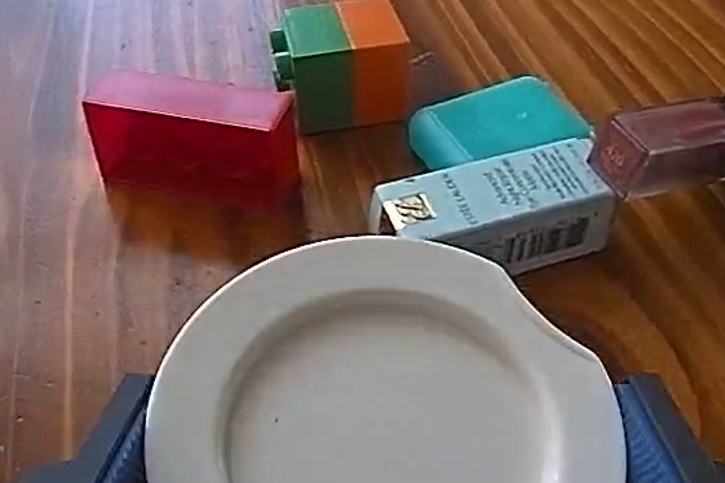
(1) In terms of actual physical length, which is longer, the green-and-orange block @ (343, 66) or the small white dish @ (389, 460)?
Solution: small white dish
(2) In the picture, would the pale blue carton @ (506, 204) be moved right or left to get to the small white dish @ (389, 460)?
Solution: left
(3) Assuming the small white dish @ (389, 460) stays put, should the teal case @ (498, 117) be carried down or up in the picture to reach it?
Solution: down
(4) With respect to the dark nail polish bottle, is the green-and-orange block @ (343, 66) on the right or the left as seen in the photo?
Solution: left
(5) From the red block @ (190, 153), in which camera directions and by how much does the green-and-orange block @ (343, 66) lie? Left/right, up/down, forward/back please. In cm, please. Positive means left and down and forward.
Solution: (-4.4, -2.8, 2.0)
